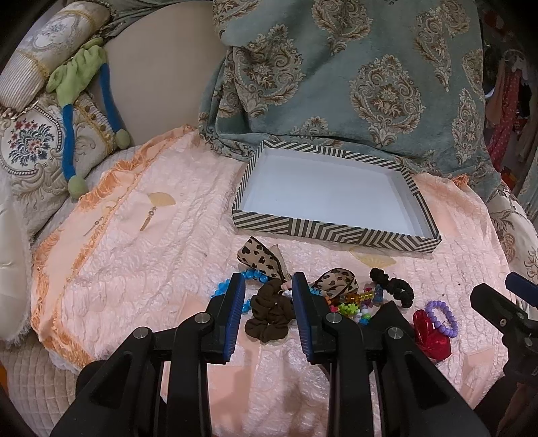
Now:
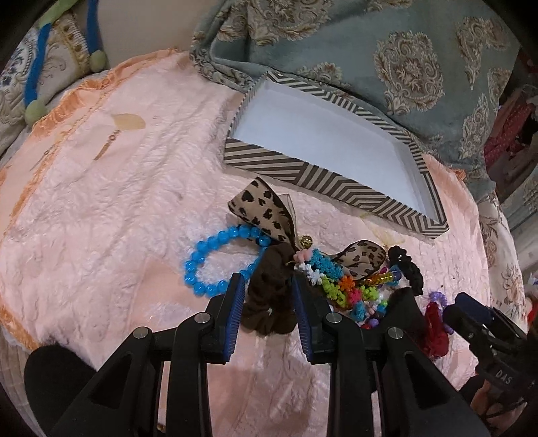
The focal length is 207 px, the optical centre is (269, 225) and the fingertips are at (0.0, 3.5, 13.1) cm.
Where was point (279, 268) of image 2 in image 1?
[271, 295]
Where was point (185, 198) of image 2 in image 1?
[209, 256]
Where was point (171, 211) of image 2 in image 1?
[200, 265]
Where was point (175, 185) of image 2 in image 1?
[201, 248]
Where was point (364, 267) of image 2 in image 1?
[340, 289]
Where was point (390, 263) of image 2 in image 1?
[375, 282]
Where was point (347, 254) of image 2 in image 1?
[323, 281]
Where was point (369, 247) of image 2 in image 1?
[343, 273]
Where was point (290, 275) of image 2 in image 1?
[279, 299]
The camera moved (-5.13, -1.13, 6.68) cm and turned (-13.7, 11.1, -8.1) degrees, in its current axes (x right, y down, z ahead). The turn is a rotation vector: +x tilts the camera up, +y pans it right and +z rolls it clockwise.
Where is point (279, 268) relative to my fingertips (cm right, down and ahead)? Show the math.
Match in image 1: (271, 295)
Lens distortion: small
Corrected for the turn = (271, 295) rotated by (13.7, -11.1, 8.1) degrees = (225, 241)
Disparity in x = 225 - 279 = -54 px
Pixels from centre = 225 - 269 = -44 px
Depth = (focal length * move right - pixels from centre * move ahead) / disparity = (207 * (-5.13) - (-44) * 6.68) / (-54) = (-1061.91 - (-293.92)) / (-54) = -767.99 / (-54) = 14.2 cm
Right of the camera = (x - centre x) * depth / focal length = (279 - 269) * 14.2 / 207 = 0.7 cm
Down from the camera = (y - centre y) * depth / focal length = (268 - 225) * 14.2 / 207 = 2.9 cm
From the fingertips = (right, down, depth) - fingertips = (0.7, 2.9, 14.2) - (0.0, 3.5, 13.1) = (0.7, -0.6, 1.1) cm
Between the fingers? maybe
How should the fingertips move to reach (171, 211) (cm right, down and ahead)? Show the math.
Match in image 1: (200, 265)
Lens distortion: too large to triangulate
Depth by eye ≈ 15.0 cm
Right of the camera ≈ -7.7 cm
Down from the camera ≈ -1.1 cm
From the fingertips = (right, down, depth) - fingertips = (-7.7, -1.1, 15.0) - (0.0, 3.5, 13.1) = (-7.7, -4.6, 1.9) cm
Between the fingers? no
